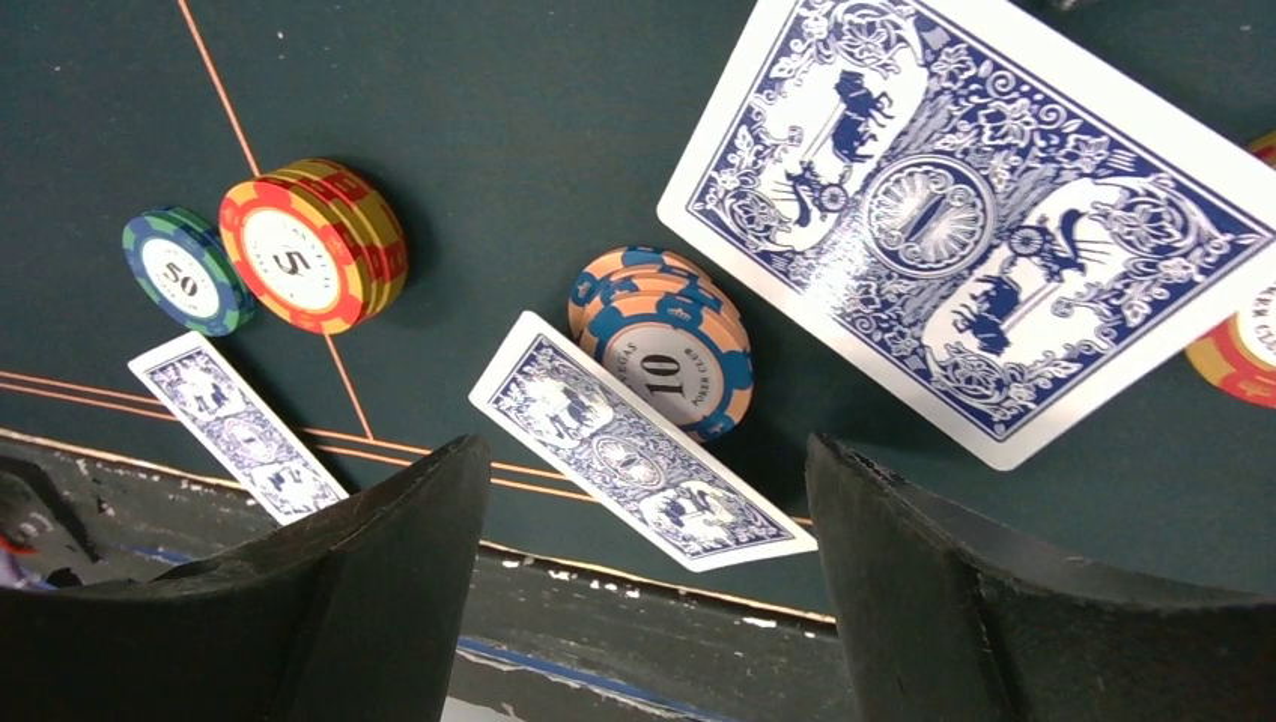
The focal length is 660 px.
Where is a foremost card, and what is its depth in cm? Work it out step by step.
Pixel: (998, 224)
Endpoints: (734, 53), (1180, 350)
Size in pixels = sqrt((1180 - 734)^2 + (350 - 53)^2) = 536 px
Real size: about 8.9 cm
Distance from the camera = focal length * real size / size in pixels = 660 * 8.9 / 536 = 11.0 cm
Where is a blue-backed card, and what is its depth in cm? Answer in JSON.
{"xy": [184, 369], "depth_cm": 23.0}
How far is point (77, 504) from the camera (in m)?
0.341
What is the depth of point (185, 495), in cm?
29.5
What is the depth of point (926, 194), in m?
0.111
